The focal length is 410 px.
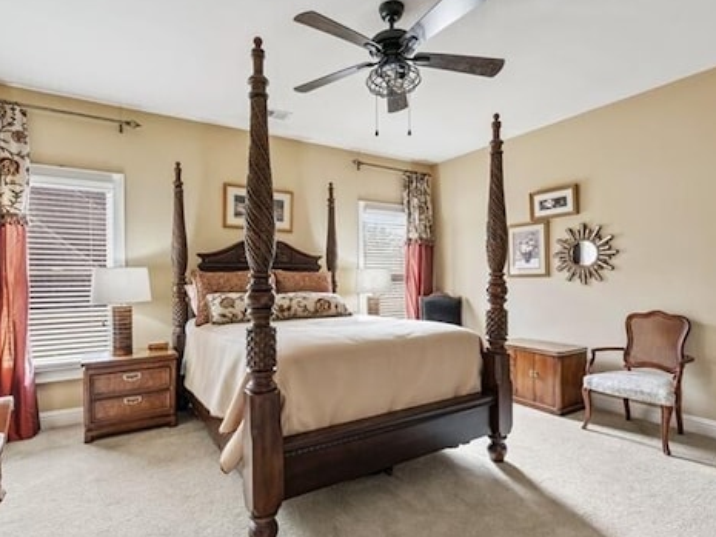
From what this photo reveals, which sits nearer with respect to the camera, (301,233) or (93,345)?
(93,345)

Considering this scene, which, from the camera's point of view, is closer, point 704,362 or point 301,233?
point 704,362

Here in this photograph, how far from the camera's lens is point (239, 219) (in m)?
4.28

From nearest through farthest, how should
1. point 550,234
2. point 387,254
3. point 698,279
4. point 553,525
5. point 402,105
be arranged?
point 553,525 < point 402,105 < point 698,279 < point 550,234 < point 387,254

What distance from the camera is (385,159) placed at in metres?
5.38

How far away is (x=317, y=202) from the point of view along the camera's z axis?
189 inches

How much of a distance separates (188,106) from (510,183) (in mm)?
3460

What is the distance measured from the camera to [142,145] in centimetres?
378

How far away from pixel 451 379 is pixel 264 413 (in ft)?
4.21

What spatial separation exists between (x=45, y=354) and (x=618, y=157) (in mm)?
5246

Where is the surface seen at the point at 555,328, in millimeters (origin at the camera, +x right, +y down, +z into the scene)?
(2019, 626, 4306)

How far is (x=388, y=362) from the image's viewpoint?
2337 millimetres

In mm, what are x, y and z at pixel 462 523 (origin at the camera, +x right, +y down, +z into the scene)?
(520, 1286, 2051)

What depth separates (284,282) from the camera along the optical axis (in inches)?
162

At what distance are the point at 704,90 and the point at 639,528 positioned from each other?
125 inches

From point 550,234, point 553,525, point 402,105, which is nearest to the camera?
point 553,525

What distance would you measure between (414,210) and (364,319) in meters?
2.33

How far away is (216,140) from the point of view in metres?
4.16

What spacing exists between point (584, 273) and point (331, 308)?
245 centimetres

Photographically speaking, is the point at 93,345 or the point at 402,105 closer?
the point at 402,105

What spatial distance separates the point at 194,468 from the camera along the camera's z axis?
2619 millimetres

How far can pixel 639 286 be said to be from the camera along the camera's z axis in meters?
3.64

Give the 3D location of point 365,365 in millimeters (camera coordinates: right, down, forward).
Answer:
(36, 535, 2246)
